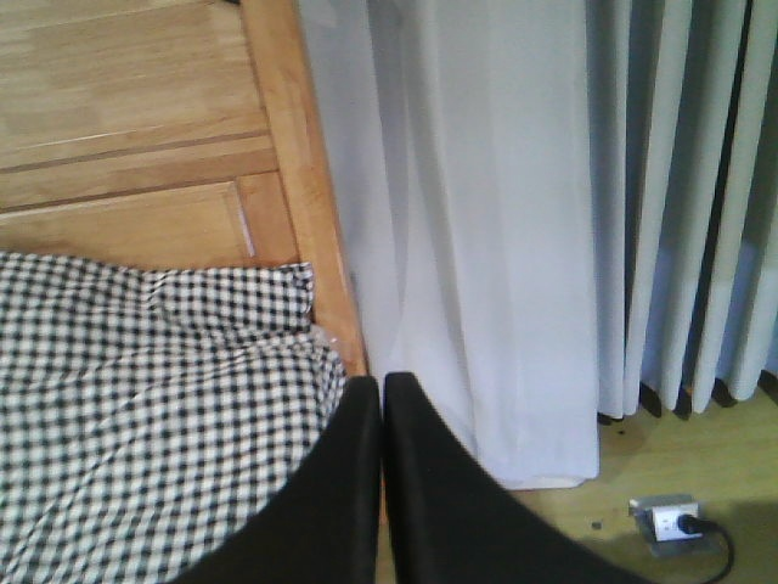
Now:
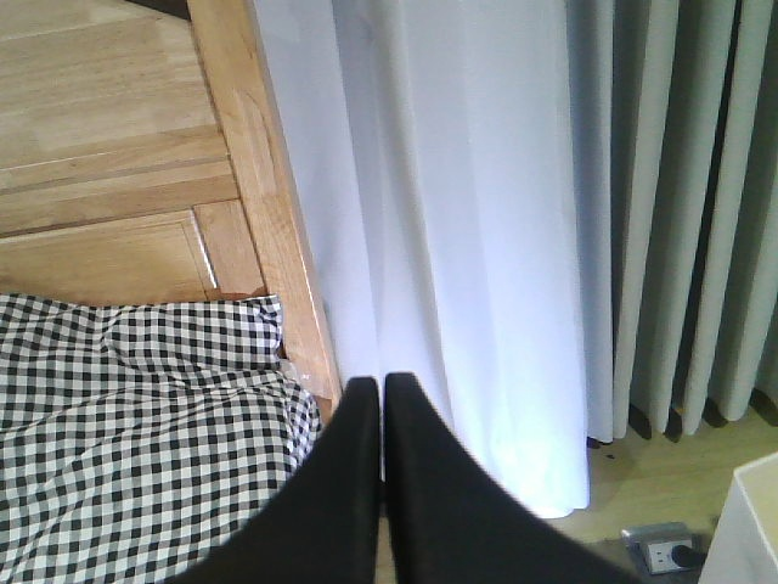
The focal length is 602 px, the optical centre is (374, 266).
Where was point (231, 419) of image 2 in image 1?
[267, 371]
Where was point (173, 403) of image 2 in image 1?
[214, 356]
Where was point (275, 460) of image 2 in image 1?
[307, 407]
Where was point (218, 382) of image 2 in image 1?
[254, 340]
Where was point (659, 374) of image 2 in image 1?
[670, 354]
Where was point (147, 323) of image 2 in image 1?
[191, 285]
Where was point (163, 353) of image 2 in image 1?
[205, 313]
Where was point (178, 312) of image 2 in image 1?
[218, 276]
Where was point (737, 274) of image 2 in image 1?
[748, 258]
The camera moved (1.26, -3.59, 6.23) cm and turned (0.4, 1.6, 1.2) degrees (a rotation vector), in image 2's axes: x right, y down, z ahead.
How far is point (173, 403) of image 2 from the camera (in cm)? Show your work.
Same point in image 1: (214, 356)
Lens distortion: small
With the camera's turn undone = (214, 356) rotated by (-0.4, -1.6, -1.2) degrees = (198, 365)
Parallax in y = 365 - 403 = -38 px
Pixels from centre = 365 - 266 = 99 px
Depth = (focal length · move down - pixels from centre · move ahead) / parallax = (602 · (-3.59) - 99 · 6.23) / (-38) = (-2161.18 - 616.77) / (-38) = -2777.95 / (-38) = 73.1 cm
